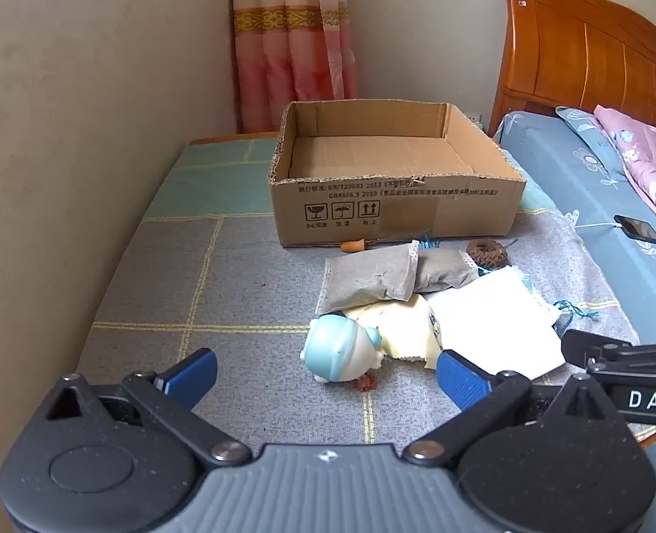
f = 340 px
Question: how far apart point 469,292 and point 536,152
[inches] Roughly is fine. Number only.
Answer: 35

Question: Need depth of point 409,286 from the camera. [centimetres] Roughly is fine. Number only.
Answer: 25

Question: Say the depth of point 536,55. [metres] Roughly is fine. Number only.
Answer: 0.87

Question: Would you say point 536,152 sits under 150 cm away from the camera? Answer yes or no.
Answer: Yes

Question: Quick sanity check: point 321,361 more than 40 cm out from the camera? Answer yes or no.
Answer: No

